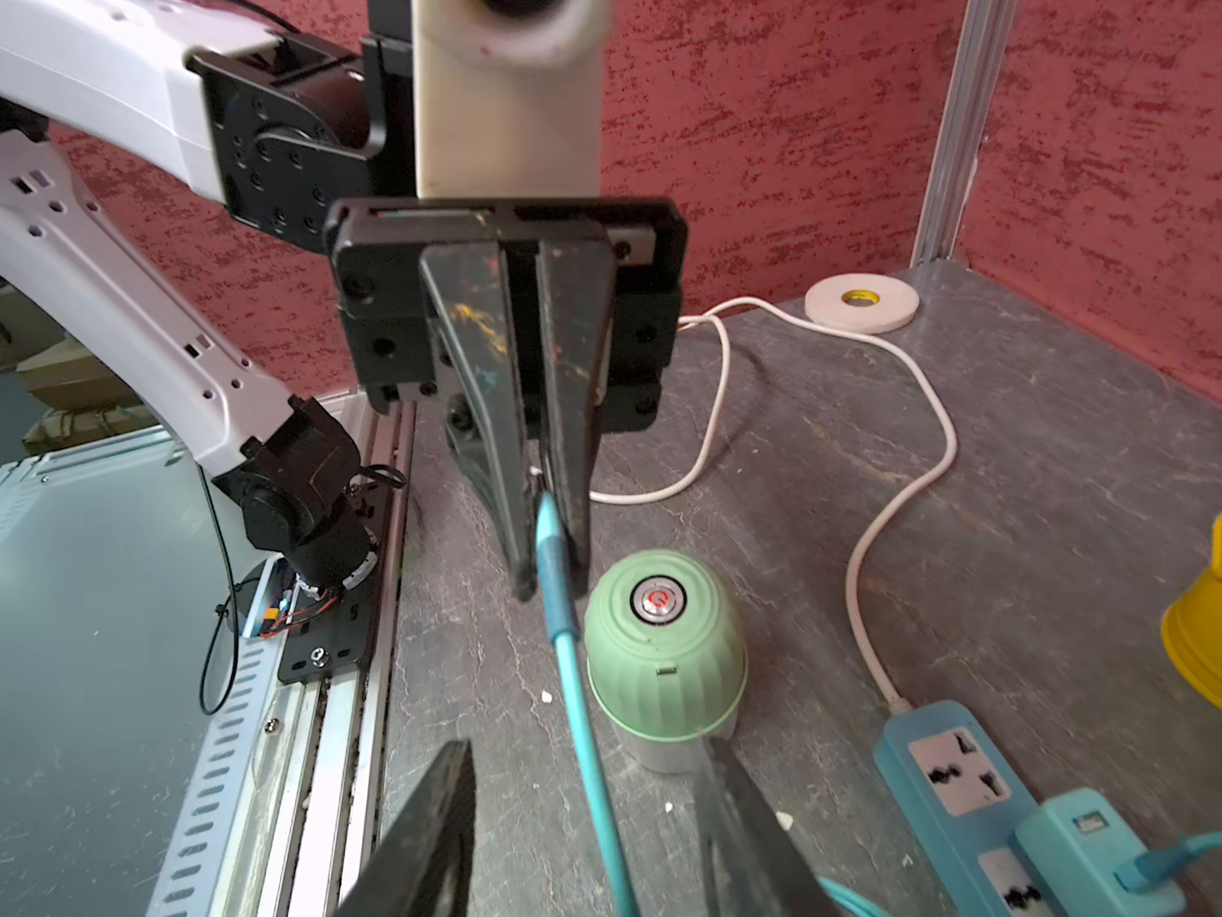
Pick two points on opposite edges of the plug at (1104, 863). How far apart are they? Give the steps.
Actual span: about 4.1 cm
Edge pixels: (1056, 902), (1138, 837)
Span in pixels = sqrt((1138 - 1056)^2 + (902 - 837)^2) = 105 px
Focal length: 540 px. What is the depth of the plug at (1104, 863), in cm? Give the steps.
Depth = focal length * actual span / span in pixels = 540 * 4.1 / 105 = 21.1 cm
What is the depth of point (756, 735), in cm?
33.1
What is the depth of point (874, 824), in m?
0.290
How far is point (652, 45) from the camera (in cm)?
55.5
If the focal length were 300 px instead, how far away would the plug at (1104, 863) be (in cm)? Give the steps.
Depth = focal length * actual span / span in pixels = 300 * 4.1 / 105 = 11.7 cm
